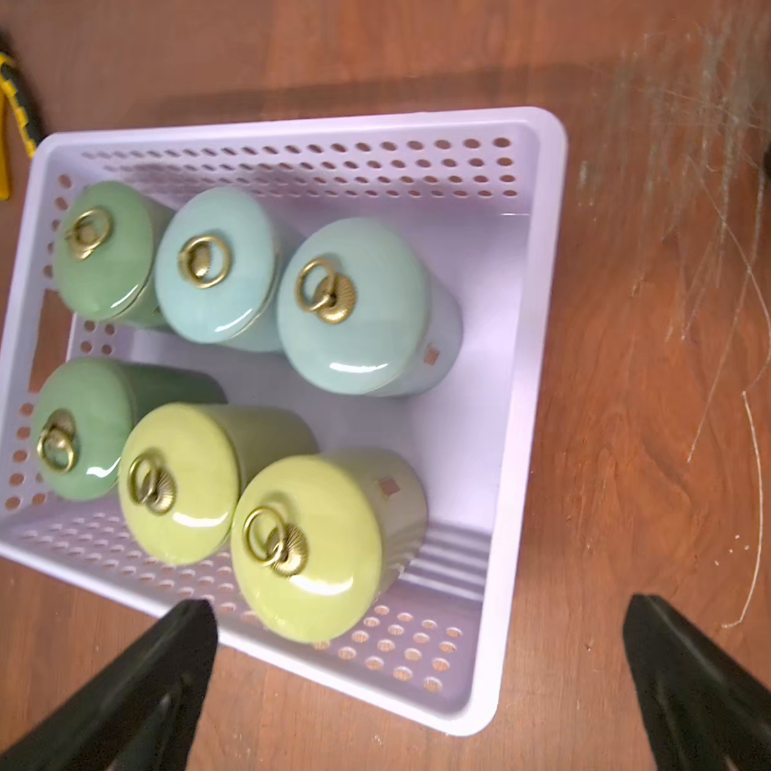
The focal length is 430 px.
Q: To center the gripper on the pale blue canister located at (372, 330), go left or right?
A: left
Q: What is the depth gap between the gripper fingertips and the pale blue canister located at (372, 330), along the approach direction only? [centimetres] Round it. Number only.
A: 12
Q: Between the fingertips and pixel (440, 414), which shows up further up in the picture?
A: pixel (440, 414)
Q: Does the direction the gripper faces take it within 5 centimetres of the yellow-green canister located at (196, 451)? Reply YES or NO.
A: NO
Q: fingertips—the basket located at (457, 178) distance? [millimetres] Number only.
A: 216
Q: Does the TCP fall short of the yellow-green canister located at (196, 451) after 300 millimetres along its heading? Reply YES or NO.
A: NO
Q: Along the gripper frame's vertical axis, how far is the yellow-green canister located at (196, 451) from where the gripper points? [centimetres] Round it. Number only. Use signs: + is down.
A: 4
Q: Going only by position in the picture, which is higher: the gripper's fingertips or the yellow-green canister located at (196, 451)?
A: the yellow-green canister located at (196, 451)
